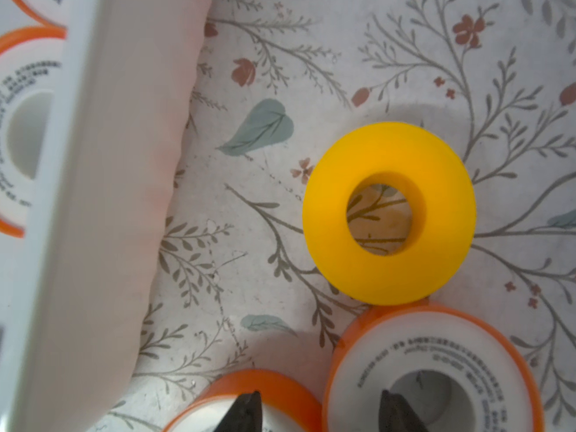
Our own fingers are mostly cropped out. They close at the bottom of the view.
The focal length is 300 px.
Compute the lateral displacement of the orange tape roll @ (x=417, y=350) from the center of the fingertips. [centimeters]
Right: 3.3 cm
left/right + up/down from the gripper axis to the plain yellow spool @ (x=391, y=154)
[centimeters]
Right: 2.4 cm / up: 6.9 cm
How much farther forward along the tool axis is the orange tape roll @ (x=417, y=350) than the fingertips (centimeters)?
1.2 cm
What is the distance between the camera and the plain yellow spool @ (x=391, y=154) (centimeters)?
10.0 cm
